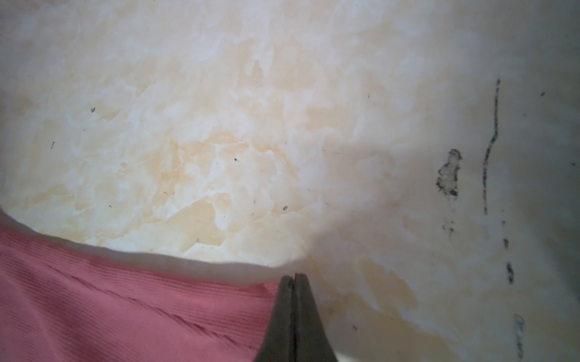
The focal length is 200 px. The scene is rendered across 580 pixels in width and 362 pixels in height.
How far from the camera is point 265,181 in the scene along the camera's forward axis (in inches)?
4.90

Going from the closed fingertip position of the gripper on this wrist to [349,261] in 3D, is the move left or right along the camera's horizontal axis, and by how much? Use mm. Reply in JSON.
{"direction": "right", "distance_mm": 30}

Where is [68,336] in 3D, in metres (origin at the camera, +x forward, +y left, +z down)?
(0.135, 0.148, 0.098)

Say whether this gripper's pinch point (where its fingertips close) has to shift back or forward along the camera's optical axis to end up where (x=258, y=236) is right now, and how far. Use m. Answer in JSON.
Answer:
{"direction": "forward", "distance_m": 0.024}

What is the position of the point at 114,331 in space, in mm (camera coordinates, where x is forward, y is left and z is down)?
(129, 112, 91)

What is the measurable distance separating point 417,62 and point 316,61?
0.059 meters

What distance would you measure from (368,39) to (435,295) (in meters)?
0.136

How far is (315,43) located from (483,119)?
104 mm

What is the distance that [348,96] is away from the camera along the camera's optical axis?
12.2cm

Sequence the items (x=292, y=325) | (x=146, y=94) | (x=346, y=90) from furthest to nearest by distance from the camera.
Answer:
(x=146, y=94)
(x=346, y=90)
(x=292, y=325)

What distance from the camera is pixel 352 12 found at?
133 millimetres

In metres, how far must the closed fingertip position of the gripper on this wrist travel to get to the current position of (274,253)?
0.025

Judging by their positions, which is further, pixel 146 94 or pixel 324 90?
pixel 146 94

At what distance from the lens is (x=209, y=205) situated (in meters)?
0.131

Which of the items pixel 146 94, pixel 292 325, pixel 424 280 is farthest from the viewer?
pixel 146 94

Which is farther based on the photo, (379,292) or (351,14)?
(351,14)

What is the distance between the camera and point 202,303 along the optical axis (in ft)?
0.390

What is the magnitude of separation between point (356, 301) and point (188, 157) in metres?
0.132

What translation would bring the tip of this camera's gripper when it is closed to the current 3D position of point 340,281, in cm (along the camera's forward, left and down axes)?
(0.9, -2.5, -0.2)

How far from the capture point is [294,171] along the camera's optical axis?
0.398 feet

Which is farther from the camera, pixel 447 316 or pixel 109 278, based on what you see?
pixel 109 278

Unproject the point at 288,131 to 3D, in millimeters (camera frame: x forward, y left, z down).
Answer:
(128, 2, -28)

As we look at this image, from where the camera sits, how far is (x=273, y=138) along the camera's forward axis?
0.424 ft

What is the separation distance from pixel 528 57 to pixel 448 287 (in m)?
0.116

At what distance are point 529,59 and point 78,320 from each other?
0.999 ft

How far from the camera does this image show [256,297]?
0.112 meters

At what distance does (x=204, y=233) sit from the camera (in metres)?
0.128
